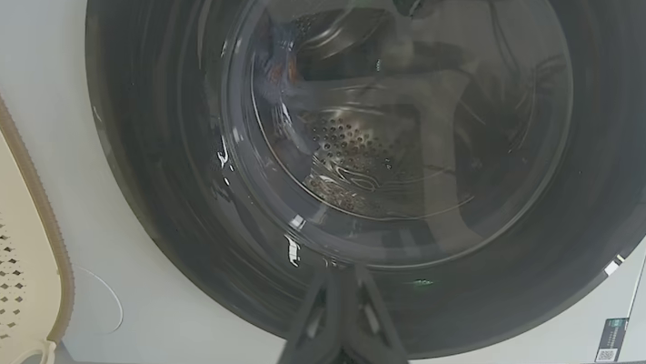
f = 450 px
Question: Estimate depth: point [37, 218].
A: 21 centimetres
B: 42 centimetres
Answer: B

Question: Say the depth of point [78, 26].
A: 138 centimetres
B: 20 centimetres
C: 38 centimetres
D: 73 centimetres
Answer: C

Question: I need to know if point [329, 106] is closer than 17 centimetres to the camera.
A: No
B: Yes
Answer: A

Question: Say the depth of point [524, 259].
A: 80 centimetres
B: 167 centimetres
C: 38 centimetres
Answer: C

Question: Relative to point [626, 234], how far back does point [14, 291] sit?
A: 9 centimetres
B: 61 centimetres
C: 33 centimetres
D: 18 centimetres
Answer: A

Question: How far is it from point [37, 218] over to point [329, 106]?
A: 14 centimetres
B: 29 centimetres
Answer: B

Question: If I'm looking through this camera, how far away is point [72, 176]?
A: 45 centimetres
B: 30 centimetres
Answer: A

